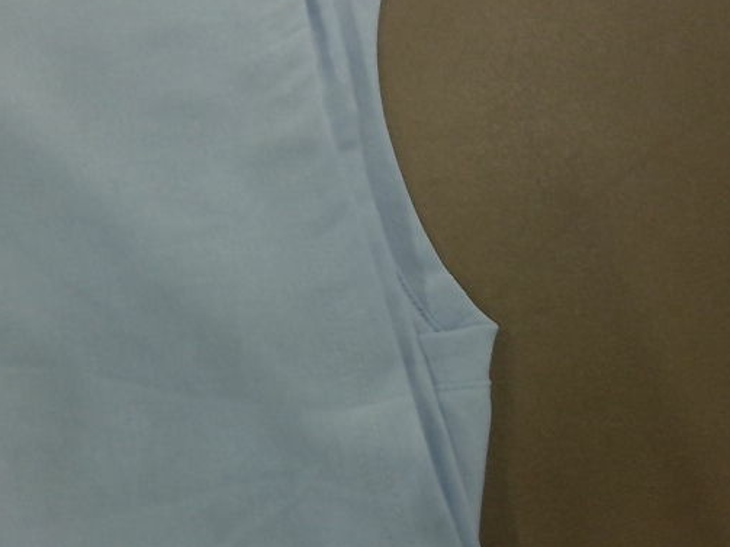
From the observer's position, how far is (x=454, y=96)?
0.260 m

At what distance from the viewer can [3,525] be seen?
0.207 metres

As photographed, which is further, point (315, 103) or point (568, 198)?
point (315, 103)

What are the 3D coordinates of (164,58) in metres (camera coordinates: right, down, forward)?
(-0.083, -0.089, 0.274)

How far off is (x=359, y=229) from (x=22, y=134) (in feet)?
0.468

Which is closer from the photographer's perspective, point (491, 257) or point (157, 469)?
point (157, 469)

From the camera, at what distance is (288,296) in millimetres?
230

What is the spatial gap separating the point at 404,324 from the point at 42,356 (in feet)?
0.407

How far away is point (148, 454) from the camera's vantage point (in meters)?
0.213

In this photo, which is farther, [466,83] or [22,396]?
[466,83]

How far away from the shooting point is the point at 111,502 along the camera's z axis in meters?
0.208

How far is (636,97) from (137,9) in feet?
0.681

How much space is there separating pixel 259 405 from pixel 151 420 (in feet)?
0.117

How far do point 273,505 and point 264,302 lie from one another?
66 mm

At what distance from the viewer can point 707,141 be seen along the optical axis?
0.804 feet

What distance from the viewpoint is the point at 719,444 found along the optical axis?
20.5 centimetres

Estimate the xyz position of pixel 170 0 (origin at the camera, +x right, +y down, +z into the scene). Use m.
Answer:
(-0.084, -0.118, 0.287)

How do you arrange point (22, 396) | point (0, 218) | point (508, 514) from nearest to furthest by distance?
1. point (508, 514)
2. point (22, 396)
3. point (0, 218)

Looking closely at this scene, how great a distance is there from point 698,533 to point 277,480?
12.4cm

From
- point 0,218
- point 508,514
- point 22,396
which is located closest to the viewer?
point 508,514

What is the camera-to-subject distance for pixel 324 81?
10.43 inches

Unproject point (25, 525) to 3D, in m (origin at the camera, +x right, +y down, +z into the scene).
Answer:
(-0.106, 0.079, 0.206)

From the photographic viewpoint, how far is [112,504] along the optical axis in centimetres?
20.7
